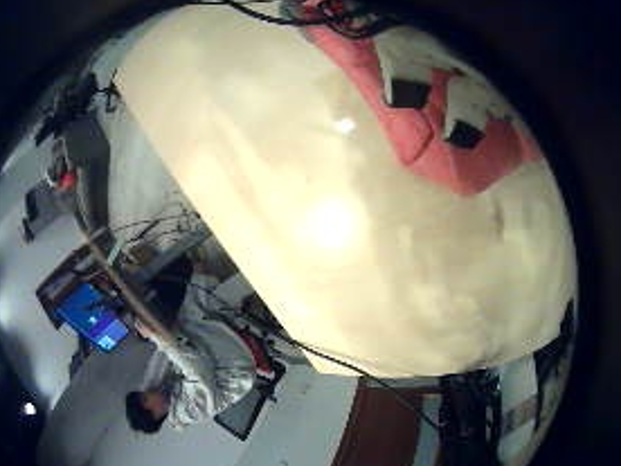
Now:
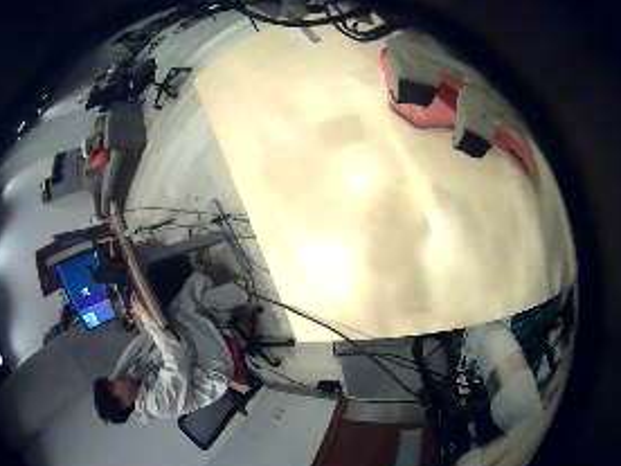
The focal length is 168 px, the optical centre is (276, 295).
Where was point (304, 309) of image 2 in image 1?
[322, 351]
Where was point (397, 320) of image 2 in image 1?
[430, 364]
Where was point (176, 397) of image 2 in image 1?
[204, 404]
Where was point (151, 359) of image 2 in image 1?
[174, 370]
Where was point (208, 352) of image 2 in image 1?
[226, 354]
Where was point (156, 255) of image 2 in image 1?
[150, 272]
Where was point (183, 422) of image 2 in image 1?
[218, 418]
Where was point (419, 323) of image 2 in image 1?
[454, 365]
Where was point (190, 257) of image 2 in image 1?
[187, 255]
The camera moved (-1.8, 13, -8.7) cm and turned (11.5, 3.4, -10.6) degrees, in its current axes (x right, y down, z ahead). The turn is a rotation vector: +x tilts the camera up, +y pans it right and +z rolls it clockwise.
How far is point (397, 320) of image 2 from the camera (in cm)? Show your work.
Same point in image 1: (430, 364)
Lens distortion: too large to triangulate
Depth ≈ 24.8 cm
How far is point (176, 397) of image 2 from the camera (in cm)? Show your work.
Same point in image 1: (204, 404)
Lens distortion: too large to triangulate
Depth ≈ 68.6 cm
